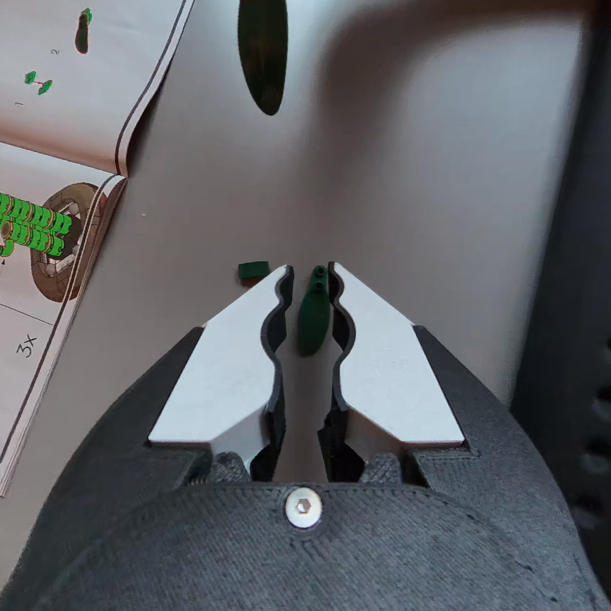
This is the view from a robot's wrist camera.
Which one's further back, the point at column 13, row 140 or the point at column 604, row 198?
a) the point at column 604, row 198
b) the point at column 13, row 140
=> b
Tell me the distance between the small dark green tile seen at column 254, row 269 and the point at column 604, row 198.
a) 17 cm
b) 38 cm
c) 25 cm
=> a
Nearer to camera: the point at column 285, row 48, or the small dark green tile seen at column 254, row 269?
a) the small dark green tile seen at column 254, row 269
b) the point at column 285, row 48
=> b
